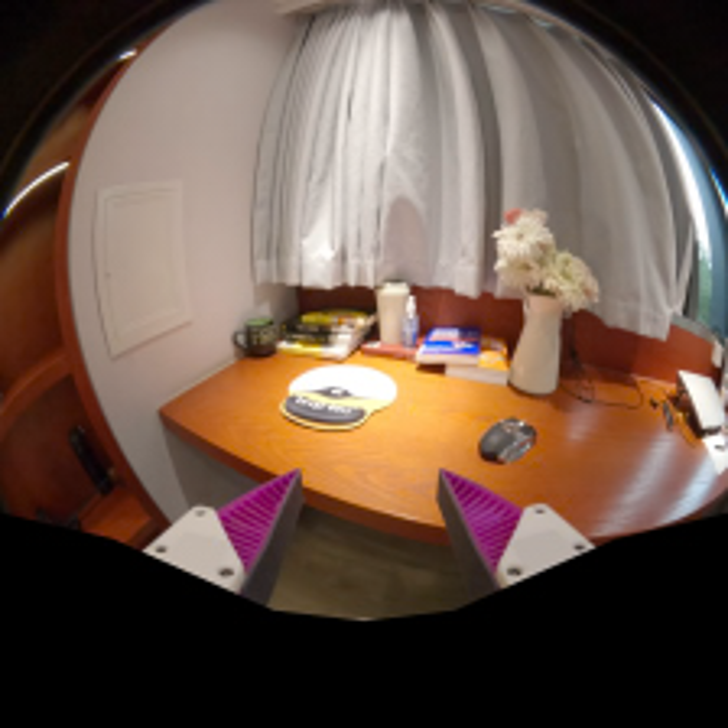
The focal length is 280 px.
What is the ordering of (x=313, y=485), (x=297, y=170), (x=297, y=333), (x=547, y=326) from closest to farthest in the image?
(x=313, y=485) < (x=547, y=326) < (x=297, y=170) < (x=297, y=333)

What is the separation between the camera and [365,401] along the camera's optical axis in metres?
0.554

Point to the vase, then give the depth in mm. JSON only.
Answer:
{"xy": [537, 342], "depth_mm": 524}

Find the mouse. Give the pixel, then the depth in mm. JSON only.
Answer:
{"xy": [508, 440], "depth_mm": 384}

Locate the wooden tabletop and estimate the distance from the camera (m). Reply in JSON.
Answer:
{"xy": [391, 466], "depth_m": 0.396}

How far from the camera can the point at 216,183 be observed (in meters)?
0.541

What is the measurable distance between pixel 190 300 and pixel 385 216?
0.507 meters

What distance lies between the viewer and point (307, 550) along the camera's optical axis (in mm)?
955

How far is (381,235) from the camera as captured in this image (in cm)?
63.5

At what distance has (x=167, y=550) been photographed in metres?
0.060

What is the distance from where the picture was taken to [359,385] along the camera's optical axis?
2.010ft

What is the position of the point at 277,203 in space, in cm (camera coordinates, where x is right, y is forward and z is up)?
(-25.0, 69.8, 46.1)

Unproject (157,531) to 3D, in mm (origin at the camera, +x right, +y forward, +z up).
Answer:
(-575, 508, -468)

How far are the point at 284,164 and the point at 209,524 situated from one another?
86.2cm

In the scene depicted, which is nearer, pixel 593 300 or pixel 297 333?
pixel 593 300

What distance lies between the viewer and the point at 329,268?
64.3 centimetres

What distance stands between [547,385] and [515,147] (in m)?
0.569

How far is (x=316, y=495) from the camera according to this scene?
35.8 centimetres

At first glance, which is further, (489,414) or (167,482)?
(167,482)

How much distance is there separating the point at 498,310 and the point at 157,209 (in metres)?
0.905
